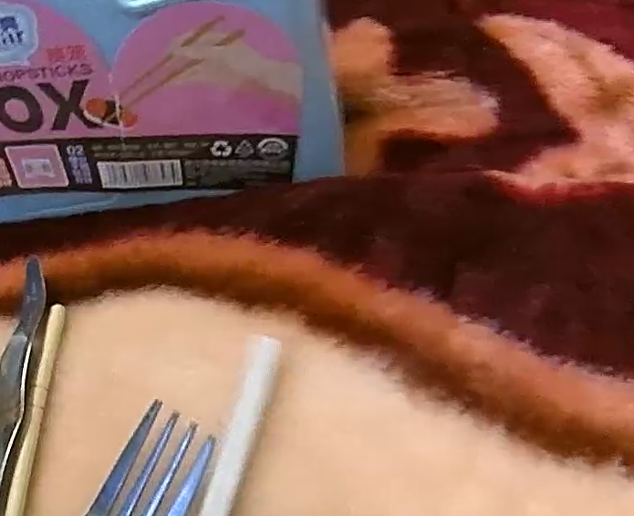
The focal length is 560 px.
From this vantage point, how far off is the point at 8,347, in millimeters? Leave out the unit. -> 148
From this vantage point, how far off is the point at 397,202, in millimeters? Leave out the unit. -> 164
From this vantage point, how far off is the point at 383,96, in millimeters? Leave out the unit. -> 208
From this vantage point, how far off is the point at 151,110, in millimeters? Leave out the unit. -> 151
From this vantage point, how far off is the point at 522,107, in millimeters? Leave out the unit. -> 201
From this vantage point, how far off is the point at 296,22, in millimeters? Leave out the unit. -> 136
